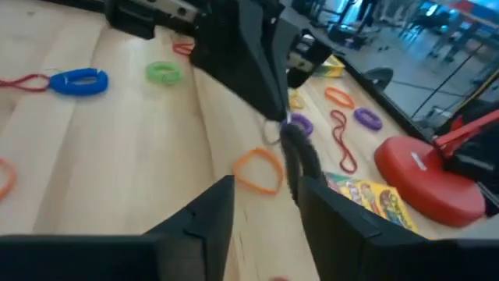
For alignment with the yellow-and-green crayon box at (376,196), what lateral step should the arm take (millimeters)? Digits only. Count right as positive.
+128
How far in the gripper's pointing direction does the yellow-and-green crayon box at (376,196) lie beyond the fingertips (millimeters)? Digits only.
139
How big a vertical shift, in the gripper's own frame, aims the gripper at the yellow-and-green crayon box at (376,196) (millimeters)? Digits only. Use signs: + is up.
-95
